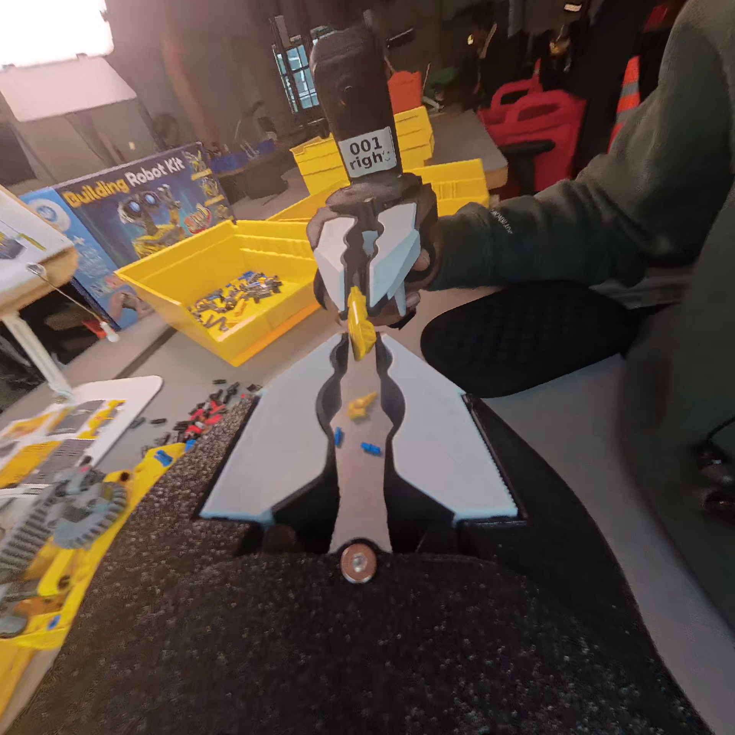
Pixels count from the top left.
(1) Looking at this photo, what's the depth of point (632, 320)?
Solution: 0.268 metres
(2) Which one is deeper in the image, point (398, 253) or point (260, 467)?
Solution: point (398, 253)
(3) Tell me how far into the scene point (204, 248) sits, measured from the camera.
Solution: 0.558 metres
